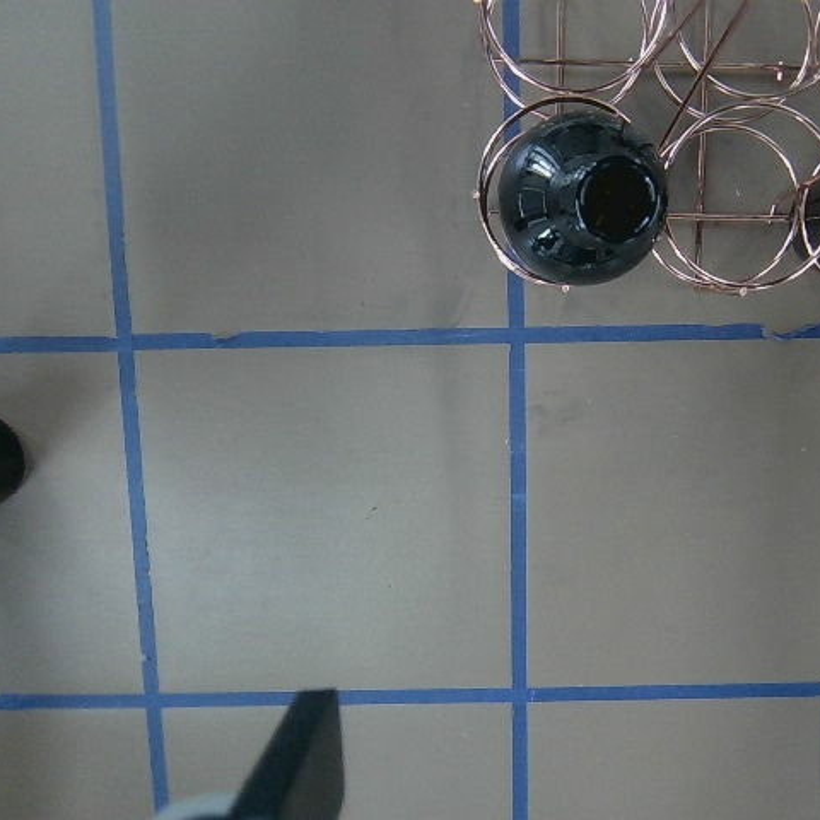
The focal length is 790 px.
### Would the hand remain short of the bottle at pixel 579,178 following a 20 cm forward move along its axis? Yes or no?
no

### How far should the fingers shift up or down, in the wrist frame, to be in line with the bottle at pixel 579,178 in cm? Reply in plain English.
Nudge it 12.1 cm up.

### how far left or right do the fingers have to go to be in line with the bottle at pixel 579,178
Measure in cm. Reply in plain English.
Roughly 0.6 cm right for the bottle at pixel 579,178.

